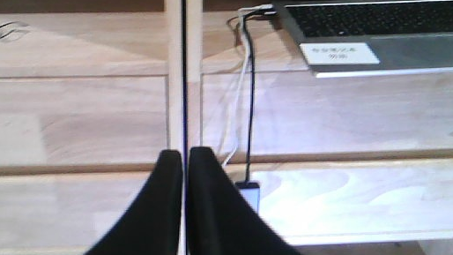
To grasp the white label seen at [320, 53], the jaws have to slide right.
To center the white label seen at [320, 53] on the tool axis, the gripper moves 167mm to the right and 101mm down.
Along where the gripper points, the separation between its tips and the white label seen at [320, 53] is 388mm.
